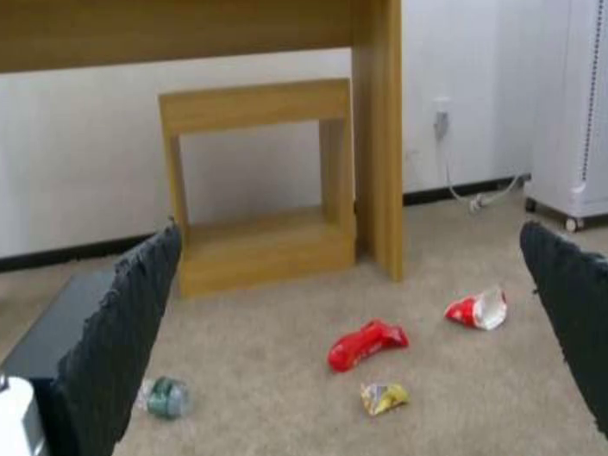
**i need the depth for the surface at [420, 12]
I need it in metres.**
1.83 metres

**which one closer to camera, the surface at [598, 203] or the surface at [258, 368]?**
the surface at [258, 368]

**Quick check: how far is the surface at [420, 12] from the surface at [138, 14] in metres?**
1.18 metres

